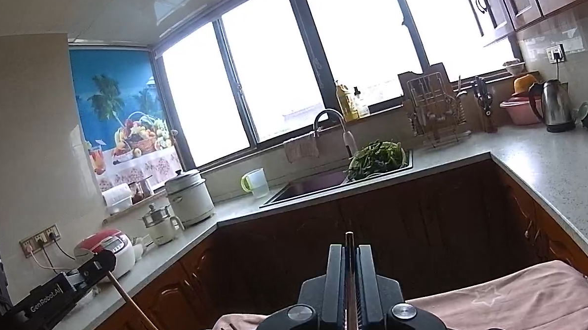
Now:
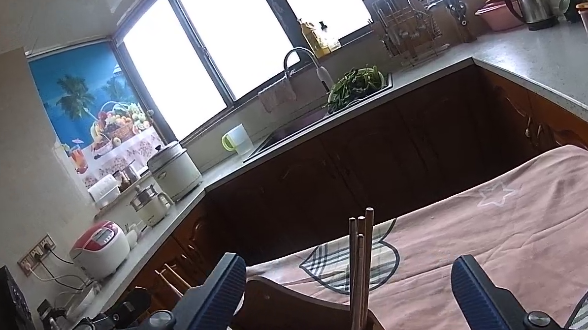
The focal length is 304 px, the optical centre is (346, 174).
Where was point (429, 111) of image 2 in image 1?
[442, 196]
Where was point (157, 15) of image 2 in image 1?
[200, 40]
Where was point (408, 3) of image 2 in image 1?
[440, 86]
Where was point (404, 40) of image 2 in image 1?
[430, 121]
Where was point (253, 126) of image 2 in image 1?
[272, 172]
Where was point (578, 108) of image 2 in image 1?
[571, 229]
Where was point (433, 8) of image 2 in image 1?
[462, 95]
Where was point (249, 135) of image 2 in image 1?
[268, 179]
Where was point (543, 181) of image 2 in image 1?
[528, 291]
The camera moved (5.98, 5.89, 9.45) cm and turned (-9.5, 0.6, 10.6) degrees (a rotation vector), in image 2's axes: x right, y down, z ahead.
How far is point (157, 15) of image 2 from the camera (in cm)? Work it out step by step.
In image 1: (200, 40)
Lens distortion: too large to triangulate
Depth ≈ 177.1 cm
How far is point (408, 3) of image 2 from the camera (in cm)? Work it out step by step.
In image 1: (440, 86)
Lens distortion: too large to triangulate
Depth ≈ 131.8 cm
